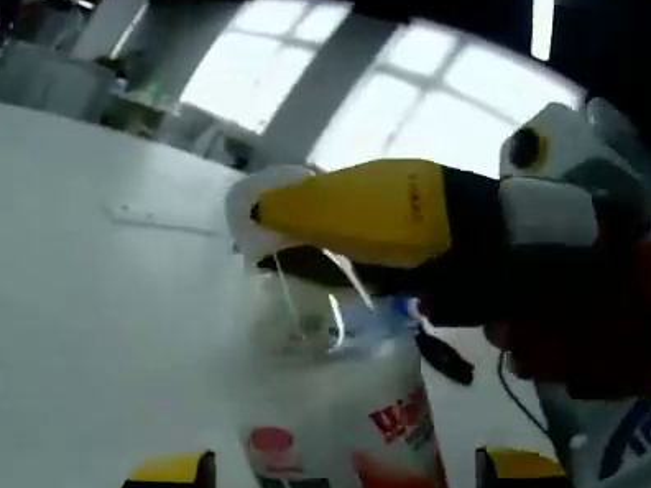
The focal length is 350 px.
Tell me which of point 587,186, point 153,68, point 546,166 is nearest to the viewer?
point 587,186

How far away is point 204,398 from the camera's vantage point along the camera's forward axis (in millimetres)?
177

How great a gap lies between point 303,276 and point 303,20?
4.091 metres

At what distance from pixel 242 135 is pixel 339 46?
52.01 inches

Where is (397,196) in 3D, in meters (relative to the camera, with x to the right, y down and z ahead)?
(0.018, -0.012, 0.086)

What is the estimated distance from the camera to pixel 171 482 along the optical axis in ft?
0.242

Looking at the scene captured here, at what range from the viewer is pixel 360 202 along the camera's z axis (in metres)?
0.087

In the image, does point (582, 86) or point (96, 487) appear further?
point (582, 86)

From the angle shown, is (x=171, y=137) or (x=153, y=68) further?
(x=153, y=68)

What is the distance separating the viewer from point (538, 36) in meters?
1.743

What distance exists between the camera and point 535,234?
83 millimetres

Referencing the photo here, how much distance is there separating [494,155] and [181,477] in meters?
2.761

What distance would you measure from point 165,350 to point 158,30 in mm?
6346

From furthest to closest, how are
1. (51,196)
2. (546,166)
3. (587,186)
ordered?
(51,196) → (546,166) → (587,186)

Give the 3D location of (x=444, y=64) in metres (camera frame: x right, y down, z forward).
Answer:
(0.991, -1.593, 2.624)

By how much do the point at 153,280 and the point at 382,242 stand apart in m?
0.238

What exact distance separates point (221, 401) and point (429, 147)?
2724 mm

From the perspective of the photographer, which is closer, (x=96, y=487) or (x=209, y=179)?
(x=96, y=487)

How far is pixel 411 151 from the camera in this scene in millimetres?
2668

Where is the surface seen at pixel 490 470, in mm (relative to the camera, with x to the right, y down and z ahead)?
(48, 63, 76)

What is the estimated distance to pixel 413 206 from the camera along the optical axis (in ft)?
0.280

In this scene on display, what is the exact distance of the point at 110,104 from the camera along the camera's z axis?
3.346 m

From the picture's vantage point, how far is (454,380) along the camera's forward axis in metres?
0.439
